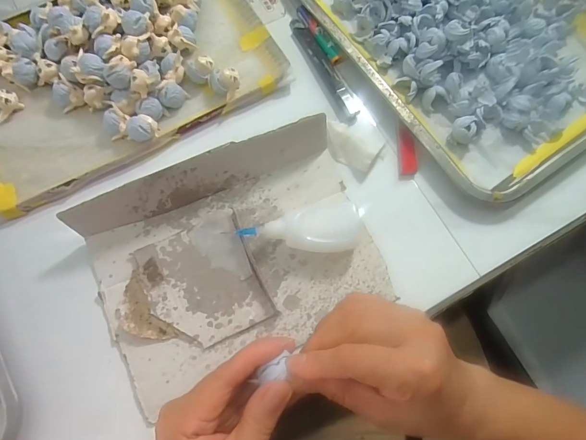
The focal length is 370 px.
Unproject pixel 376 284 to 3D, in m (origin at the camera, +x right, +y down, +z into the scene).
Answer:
(0.074, 0.057, 0.325)

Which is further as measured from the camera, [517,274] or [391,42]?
[517,274]

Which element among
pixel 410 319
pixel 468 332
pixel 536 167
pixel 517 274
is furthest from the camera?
pixel 517 274

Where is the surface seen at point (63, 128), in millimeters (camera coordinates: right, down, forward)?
(-228, -90, 364)

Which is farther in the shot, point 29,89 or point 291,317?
point 29,89

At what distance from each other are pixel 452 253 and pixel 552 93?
20.0 centimetres

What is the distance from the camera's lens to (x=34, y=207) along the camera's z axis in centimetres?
33.4

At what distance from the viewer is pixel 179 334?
0.305 meters

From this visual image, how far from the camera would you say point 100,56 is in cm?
34.5

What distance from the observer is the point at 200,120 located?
0.360 m

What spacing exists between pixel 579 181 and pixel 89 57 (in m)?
0.480

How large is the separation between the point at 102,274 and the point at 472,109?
0.378m

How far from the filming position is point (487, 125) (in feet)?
1.198

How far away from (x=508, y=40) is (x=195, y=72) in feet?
1.067

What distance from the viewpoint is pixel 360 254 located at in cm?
33.2

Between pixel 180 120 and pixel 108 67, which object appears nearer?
pixel 108 67

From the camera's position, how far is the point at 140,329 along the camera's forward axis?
30.3 centimetres

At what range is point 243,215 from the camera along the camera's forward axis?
33.8 centimetres

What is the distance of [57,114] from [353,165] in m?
0.300

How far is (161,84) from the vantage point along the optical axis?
1.156ft

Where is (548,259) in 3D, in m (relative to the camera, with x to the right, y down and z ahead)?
(0.457, 0.071, 0.656)

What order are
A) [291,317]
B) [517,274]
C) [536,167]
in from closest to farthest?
[291,317]
[536,167]
[517,274]

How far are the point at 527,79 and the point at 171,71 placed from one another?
1.169 ft
